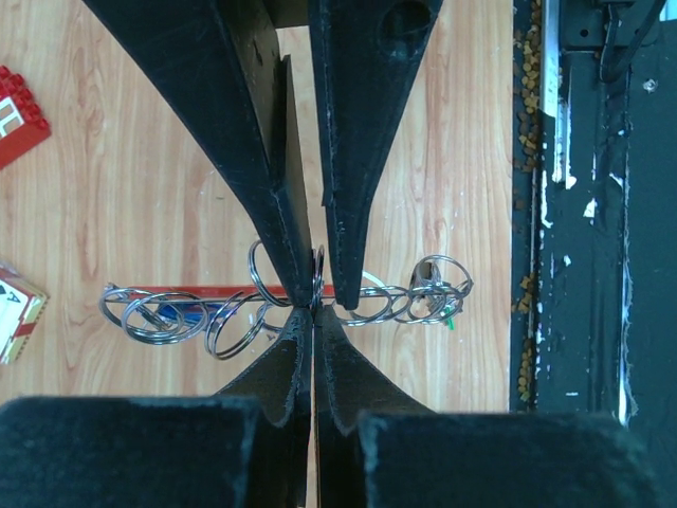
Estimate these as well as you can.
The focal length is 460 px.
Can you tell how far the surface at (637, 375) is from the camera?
Approximately 359 millimetres.
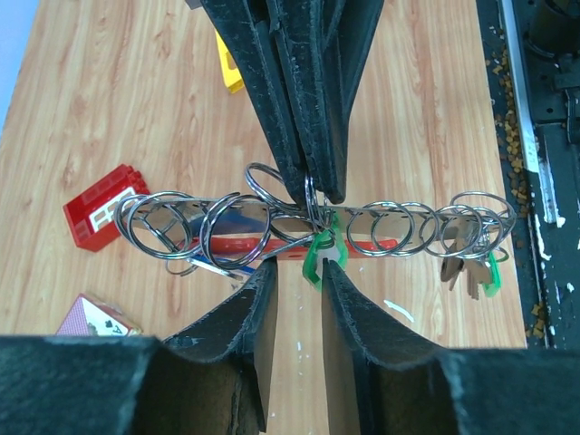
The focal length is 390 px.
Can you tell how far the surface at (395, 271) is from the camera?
Approximately 392 millimetres.
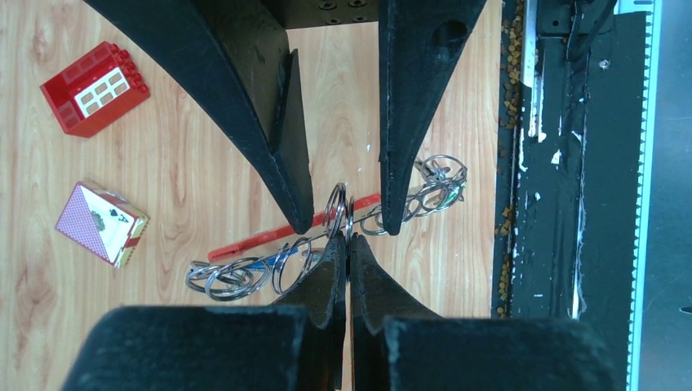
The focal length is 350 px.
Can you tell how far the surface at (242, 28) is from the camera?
Approximately 85 millimetres.
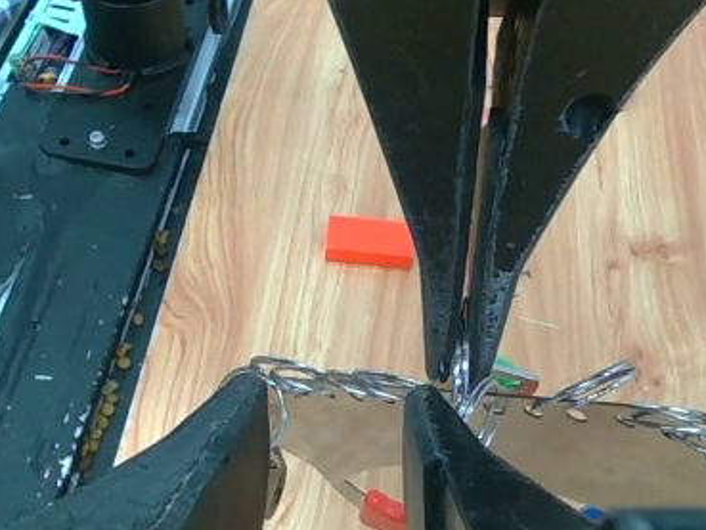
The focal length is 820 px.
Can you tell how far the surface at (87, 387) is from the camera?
Approximately 426 millimetres.
